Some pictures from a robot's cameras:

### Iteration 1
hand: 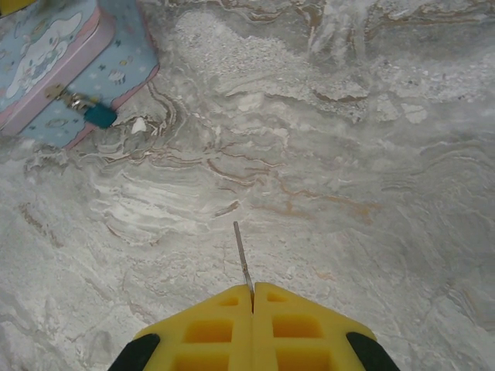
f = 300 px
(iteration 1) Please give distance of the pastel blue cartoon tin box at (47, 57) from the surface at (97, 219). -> 16.8 cm
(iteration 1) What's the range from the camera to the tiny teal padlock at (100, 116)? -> 32.8 cm

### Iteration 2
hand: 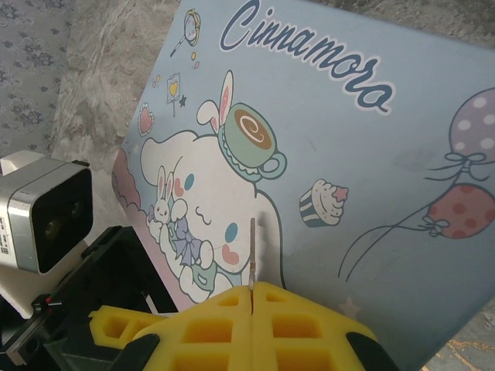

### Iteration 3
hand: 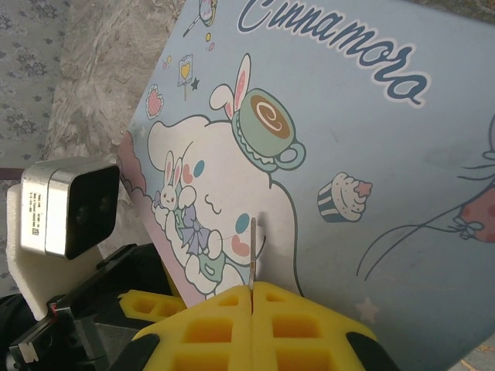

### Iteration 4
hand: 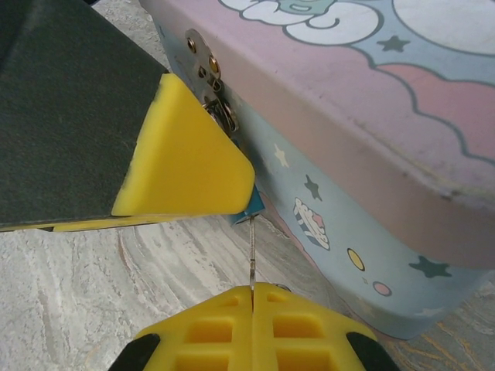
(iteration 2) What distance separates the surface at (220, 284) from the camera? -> 11.2 cm
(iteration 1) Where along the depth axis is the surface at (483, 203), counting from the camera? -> 16.5 cm

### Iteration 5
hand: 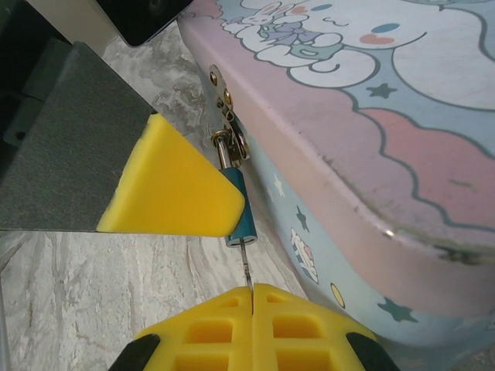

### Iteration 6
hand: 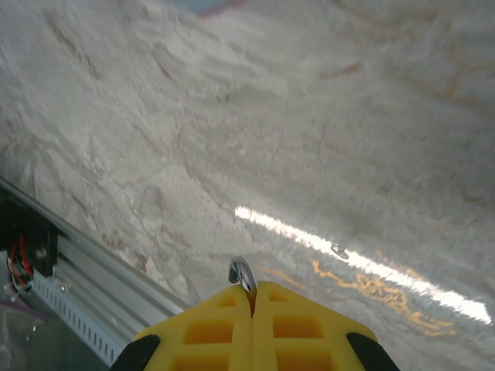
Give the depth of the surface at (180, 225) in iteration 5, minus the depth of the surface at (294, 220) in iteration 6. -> -10.2 cm
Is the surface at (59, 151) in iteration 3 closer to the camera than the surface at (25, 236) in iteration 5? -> no
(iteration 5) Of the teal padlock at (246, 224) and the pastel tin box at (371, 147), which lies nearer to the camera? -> the pastel tin box
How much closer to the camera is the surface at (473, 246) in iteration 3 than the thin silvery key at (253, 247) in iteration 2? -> 3.7 cm
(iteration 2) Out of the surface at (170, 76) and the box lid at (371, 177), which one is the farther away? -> the surface at (170, 76)
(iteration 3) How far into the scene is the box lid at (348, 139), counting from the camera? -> 9.0 cm
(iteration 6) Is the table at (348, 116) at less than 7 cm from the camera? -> no
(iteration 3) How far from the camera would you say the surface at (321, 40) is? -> 10.1 cm
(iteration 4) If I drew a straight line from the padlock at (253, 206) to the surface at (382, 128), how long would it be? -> 5.0 cm
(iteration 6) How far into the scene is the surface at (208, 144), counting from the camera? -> 21.9 cm
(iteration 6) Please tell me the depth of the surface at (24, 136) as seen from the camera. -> 37.8 cm
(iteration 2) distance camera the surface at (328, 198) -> 9.2 cm
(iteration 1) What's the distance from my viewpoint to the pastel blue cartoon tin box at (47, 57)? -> 29.1 cm
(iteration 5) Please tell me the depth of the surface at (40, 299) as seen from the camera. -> 28.6 cm
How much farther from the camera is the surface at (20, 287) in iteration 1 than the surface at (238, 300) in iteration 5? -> 28.2 cm
